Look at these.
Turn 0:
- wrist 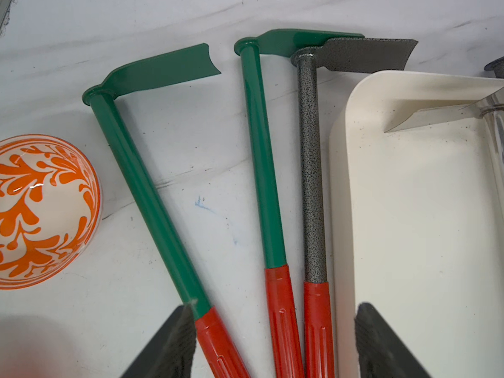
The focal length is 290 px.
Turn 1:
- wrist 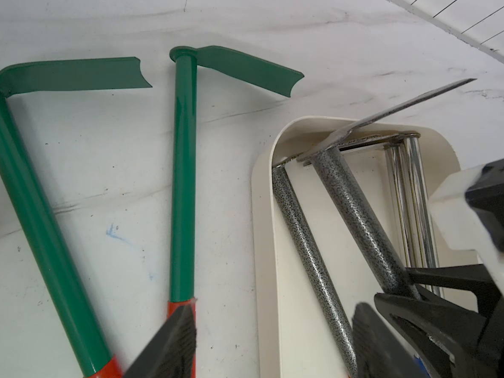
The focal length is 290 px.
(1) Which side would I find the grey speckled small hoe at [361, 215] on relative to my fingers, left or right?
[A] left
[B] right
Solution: B
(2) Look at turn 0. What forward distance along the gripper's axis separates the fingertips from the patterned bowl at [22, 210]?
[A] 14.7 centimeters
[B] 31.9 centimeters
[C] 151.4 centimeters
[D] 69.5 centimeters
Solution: A
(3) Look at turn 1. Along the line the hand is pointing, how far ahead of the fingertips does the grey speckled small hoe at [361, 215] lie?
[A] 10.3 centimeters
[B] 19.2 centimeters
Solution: A
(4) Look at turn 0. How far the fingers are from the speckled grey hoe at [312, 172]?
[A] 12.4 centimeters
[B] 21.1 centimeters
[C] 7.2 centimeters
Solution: B
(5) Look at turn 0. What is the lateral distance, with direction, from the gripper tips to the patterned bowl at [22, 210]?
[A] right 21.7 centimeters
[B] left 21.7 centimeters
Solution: B
